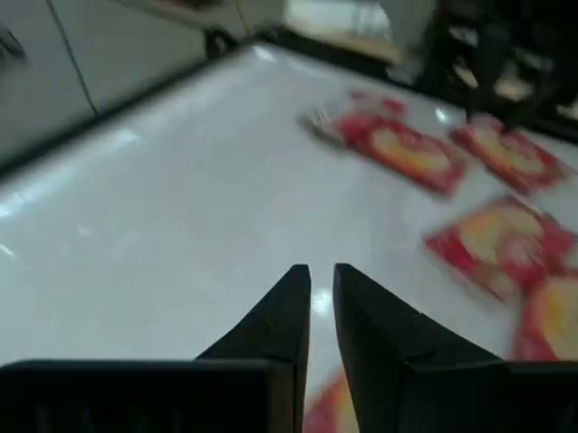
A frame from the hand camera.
As far as I can tell, the surface at column 494, row 312 is 0.395 m from the camera.
Of the pair the surface at column 7, row 18 and the surface at column 187, row 88, the one farther out is the surface at column 7, row 18.
Between the surface at column 278, row 92 and the surface at column 505, row 215, the one more in the foreground is the surface at column 505, row 215.
The surface at column 348, row 306 has a depth from the camera of 0.087 m.
